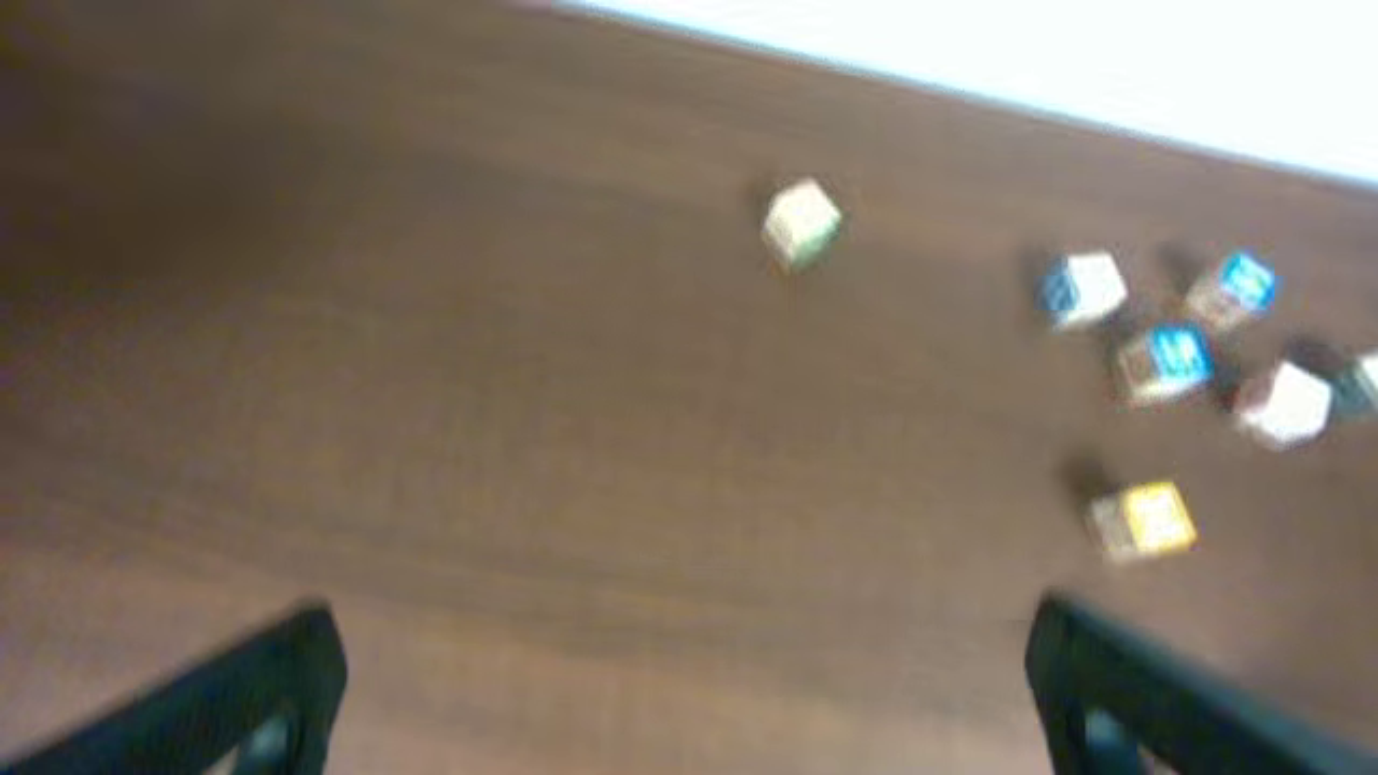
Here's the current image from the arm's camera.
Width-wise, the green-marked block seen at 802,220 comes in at 4.8 centimeters.
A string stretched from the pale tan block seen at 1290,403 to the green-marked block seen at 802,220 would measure 30.6 centimeters.
